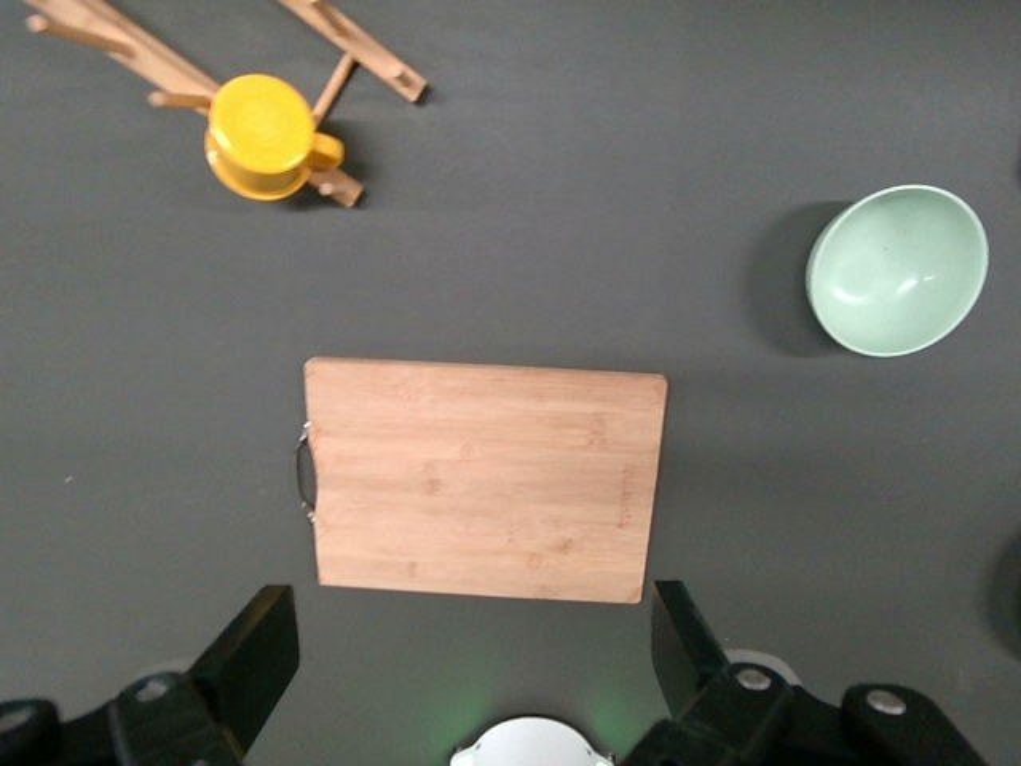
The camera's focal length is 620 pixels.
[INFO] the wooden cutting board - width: 328 mm.
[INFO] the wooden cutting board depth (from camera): 595 mm.
